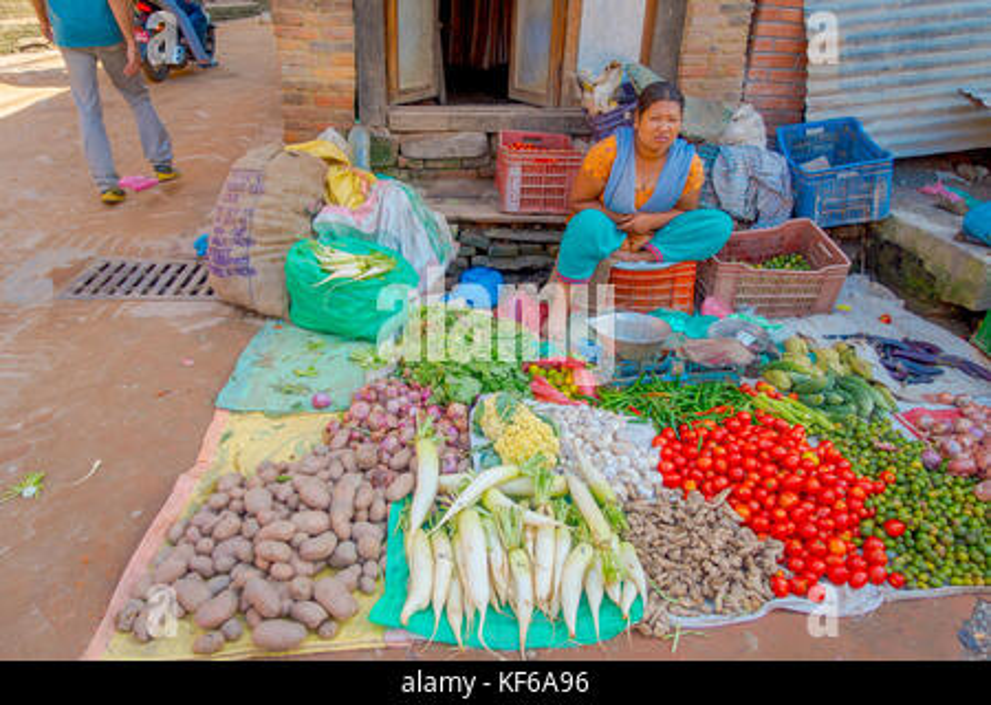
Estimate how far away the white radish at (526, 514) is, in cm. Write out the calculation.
Endpoints: (485, 491), (555, 527)
Real span: about 31.8 cm
Span in pixels = sqrt((555 - 485)^2 + (527 - 491)^2) = 79 px
Focal length: about 660 px
Distance from the camera = focal length * real span / span in pixels = 660 * 31.8 / 79 = 265.7 cm
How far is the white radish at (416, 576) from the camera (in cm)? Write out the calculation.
Endpoints: (414, 529), (406, 625)
Real span: about 35.6 cm
Span in pixels = sqrt((414 - 406)^2 + (625 - 529)^2) = 96 px
Distance from the camera = focal length * real span / span in pixels = 660 * 35.6 / 96 = 244.8 cm
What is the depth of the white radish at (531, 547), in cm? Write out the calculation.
Endpoints: (532, 528), (532, 564)
Real span: about 14.3 cm
Span in pixels = 564 - 528 = 36 px
Distance from the camera = focal length * real span / span in pixels = 660 * 14.3 / 36 = 262.2 cm
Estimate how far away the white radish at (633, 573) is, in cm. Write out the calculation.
Endpoints: (624, 541), (644, 606)
Real span: about 25.9 cm
Span in pixels = sqrt((644 - 624)^2 + (606 - 541)^2) = 68 px
Distance from the camera = focal length * real span / span in pixels = 660 * 25.9 / 68 = 251.4 cm
